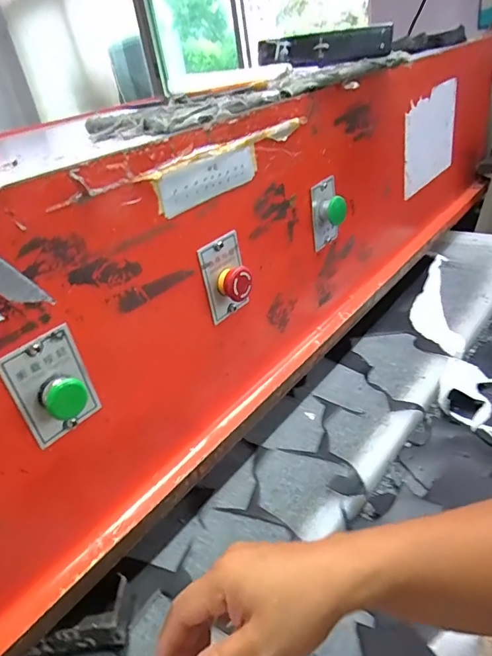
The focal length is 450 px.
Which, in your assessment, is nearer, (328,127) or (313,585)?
(313,585)

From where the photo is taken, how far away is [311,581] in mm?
275

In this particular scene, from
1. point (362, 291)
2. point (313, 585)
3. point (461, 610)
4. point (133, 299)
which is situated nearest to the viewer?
point (313, 585)

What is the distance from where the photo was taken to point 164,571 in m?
0.471

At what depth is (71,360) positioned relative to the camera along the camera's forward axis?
376 millimetres

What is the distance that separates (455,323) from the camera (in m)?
0.754

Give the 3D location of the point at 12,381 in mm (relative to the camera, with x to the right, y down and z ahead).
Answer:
(-177, 41, 342)

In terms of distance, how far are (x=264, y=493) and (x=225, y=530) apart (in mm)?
63

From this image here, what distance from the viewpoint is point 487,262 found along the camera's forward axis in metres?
0.936

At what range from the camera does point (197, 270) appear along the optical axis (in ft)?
1.527

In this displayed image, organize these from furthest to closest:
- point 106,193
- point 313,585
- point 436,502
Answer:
point 436,502
point 106,193
point 313,585

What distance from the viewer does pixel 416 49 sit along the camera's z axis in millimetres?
807

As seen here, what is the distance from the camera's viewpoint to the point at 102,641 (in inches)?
16.18

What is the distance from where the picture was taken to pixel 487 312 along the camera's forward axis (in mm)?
806

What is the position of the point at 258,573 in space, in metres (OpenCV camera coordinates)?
(0.008, 0.155, 0.285)

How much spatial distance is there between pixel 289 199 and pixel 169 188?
189 mm

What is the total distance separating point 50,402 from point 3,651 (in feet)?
0.695

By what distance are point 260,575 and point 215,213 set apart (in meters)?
0.333

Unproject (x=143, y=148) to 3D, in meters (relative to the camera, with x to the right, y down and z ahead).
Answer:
(-0.086, -0.151, 0.380)

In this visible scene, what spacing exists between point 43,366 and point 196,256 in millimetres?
181

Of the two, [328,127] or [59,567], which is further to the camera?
[328,127]

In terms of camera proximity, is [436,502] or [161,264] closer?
[161,264]

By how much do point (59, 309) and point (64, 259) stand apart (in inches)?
1.56
